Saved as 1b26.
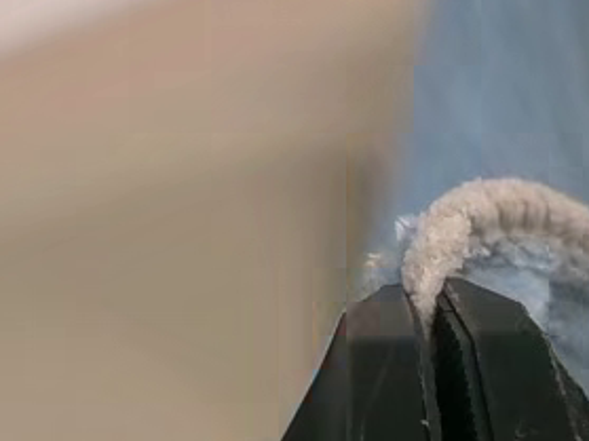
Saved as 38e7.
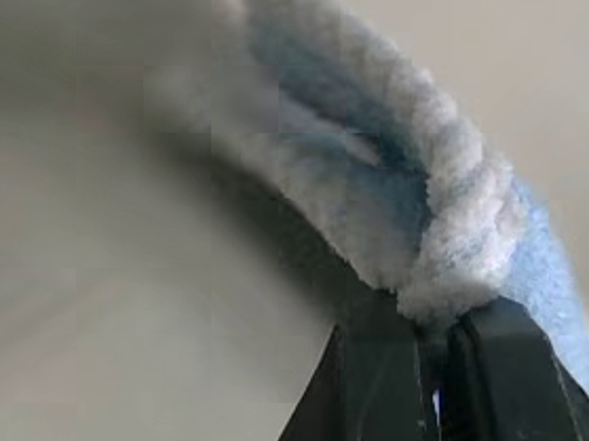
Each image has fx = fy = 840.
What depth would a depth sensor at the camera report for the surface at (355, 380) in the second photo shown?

2.9 in

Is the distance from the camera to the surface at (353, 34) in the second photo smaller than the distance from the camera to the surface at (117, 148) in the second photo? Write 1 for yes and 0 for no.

1

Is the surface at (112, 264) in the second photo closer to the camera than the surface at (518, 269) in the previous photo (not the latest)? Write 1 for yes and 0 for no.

0

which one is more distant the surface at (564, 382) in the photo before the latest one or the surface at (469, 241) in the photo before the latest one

the surface at (469, 241) in the photo before the latest one

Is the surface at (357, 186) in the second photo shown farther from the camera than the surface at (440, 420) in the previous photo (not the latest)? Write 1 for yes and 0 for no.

1

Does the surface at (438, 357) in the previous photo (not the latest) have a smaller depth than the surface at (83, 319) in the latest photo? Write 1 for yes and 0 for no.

1

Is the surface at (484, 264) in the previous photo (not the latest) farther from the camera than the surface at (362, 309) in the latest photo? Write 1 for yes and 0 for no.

1

